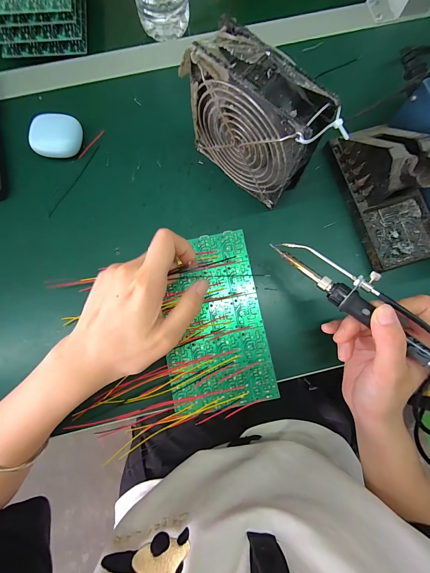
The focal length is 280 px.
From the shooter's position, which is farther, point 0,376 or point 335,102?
point 0,376

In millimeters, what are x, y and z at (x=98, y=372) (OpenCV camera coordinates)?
(-86, 63, 203)

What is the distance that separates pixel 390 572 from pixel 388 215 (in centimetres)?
31.3

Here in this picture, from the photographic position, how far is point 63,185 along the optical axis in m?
0.32

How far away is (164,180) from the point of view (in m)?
0.32

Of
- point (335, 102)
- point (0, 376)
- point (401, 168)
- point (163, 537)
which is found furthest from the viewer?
point (0, 376)

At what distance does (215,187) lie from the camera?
32.0 centimetres

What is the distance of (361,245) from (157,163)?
253 mm

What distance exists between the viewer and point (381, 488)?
0.27m

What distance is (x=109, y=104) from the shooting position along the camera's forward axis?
336mm

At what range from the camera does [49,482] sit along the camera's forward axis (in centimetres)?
89.6

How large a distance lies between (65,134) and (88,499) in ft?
3.65

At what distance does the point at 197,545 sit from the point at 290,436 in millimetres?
227

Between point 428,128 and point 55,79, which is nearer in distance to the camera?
point 428,128

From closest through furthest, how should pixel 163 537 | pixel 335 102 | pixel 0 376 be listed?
pixel 335 102 < pixel 163 537 < pixel 0 376

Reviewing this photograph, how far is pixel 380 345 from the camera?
0.698 ft

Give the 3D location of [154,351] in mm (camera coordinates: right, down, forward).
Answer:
(-45, 48, 204)

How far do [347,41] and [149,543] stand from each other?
59.2 cm

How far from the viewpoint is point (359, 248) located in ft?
1.01

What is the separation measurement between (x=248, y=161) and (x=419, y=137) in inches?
6.44

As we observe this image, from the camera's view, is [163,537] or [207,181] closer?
[163,537]

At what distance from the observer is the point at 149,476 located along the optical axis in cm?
38.3

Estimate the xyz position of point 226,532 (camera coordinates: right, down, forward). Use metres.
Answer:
(0.009, 0.191, 0.214)
